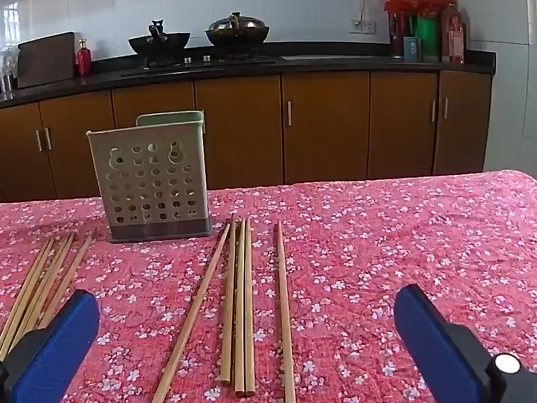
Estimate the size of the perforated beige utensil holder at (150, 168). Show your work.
True size ≈ 15.4 cm
Edges: (144, 115), (153, 239)
Size in the image = √((153 − 144)² + (239 − 115)²) = 124 px
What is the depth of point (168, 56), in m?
1.645
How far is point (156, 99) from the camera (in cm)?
148.5
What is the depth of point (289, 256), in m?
0.381
